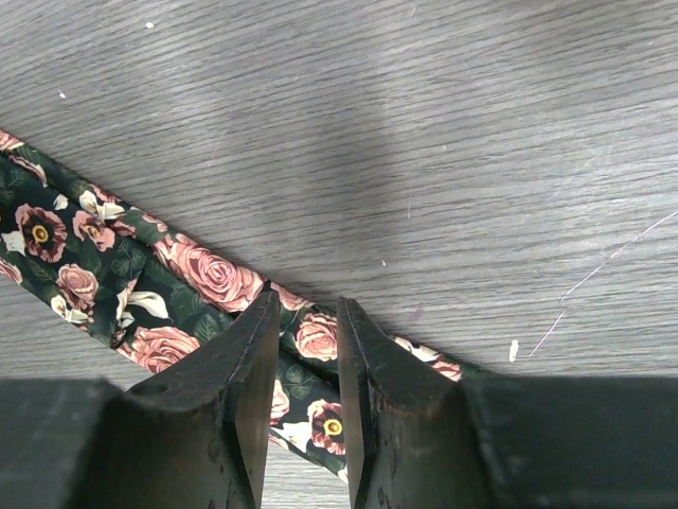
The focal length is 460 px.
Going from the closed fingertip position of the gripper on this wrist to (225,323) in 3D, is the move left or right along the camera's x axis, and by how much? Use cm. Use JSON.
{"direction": "left", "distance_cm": 3.1}

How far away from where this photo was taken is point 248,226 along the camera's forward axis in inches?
6.50

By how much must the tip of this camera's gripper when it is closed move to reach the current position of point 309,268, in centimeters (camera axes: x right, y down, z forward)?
(0.1, -1.2, 1.7)

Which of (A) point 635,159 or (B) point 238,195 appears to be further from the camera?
(B) point 238,195

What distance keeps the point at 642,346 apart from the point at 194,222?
15.9cm

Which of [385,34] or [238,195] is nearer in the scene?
[385,34]

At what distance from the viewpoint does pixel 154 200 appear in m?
0.169

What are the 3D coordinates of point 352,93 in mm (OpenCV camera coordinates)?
(4, -50, 143)

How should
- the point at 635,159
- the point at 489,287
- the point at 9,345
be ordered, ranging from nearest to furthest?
the point at 635,159
the point at 489,287
the point at 9,345

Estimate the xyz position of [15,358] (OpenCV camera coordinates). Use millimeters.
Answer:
(-159, 51, 215)

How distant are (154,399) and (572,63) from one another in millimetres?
134

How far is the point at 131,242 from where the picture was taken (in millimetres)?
167

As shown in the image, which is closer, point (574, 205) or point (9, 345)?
point (574, 205)

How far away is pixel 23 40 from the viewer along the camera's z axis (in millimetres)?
158

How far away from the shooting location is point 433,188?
0.148 metres

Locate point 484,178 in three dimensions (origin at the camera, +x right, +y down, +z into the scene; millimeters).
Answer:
(45, -23, 144)

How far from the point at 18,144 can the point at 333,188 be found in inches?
4.88

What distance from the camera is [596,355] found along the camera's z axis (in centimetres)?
15.6

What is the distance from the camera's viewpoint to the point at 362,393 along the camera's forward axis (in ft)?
0.269

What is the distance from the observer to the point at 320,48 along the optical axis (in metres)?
0.140

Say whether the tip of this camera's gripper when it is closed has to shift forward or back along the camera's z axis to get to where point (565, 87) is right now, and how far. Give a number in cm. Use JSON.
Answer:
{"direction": "back", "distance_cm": 1.8}

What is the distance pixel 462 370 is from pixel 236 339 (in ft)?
0.305

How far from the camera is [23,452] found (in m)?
0.030

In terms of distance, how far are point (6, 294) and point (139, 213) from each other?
0.301 ft

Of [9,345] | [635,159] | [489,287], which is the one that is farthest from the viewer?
[9,345]

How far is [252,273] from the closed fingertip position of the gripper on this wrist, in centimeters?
3.0

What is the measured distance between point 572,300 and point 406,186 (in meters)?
0.065
